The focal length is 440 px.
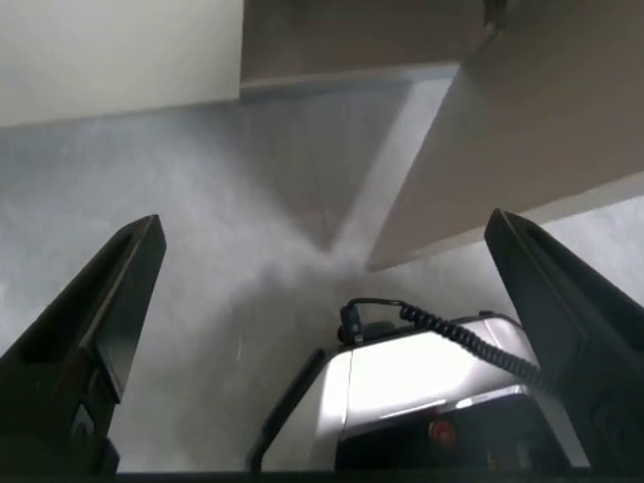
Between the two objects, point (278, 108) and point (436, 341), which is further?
point (278, 108)

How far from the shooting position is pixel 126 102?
0.515 m

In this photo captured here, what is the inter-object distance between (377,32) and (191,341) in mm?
557

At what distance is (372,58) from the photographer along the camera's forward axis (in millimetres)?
683

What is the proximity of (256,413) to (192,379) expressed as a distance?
0.375ft

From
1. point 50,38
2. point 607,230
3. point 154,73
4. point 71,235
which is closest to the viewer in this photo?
point 50,38

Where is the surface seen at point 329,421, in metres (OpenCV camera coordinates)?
(0.008, 0.210, 0.505)

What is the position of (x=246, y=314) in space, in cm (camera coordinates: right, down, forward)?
(-11.9, 11.5, 67.8)

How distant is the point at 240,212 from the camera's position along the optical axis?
2.254ft

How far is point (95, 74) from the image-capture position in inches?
17.69

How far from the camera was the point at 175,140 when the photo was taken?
67.3 cm

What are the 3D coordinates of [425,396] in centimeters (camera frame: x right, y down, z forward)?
(12.5, 18.8, 53.3)

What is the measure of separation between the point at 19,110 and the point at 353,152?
479 millimetres

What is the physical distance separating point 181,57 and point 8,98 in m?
0.194

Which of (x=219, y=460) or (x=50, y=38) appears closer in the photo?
(x=50, y=38)

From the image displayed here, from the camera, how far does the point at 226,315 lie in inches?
26.41

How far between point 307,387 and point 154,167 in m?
0.404

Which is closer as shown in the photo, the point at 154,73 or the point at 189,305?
the point at 154,73

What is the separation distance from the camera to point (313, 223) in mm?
714

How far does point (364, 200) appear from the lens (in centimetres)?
74.0

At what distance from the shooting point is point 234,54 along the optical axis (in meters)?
0.482

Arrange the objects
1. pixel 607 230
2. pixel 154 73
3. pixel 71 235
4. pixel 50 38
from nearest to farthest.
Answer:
pixel 50 38 → pixel 154 73 → pixel 71 235 → pixel 607 230
